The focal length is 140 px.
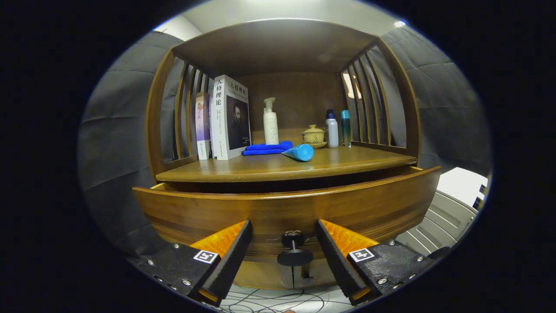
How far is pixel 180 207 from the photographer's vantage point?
5.53 inches

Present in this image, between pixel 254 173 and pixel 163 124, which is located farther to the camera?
pixel 163 124

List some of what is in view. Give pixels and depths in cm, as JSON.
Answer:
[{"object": "countertop", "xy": [278, 167], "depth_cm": 23.3}, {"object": "lidded cup", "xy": [312, 134], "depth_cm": 40.6}, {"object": "white pump bottle", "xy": [270, 121], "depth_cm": 42.0}, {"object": "folded blue cloth", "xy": [263, 147], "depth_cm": 39.5}, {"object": "blue tube", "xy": [299, 152], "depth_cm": 26.1}, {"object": "small black knob", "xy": [294, 254], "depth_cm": 10.2}]

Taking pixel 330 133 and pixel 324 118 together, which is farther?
pixel 324 118

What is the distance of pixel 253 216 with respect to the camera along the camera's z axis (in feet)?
0.454

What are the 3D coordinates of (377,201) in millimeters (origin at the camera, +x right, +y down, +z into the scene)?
(112, 54, 134)

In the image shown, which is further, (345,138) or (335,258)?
(345,138)

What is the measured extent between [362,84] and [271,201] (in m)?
0.466

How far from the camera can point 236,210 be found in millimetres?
137

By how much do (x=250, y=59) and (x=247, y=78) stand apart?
139 mm

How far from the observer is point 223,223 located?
0.142 meters

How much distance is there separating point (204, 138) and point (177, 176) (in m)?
0.195

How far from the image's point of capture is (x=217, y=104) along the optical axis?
31.0 cm

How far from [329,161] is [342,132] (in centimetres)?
26.8

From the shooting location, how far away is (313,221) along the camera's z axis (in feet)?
0.455

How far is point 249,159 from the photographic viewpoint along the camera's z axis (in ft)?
1.060

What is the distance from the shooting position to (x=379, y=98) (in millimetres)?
290

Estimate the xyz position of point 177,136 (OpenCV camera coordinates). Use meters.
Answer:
(-0.262, -0.074, 0.283)
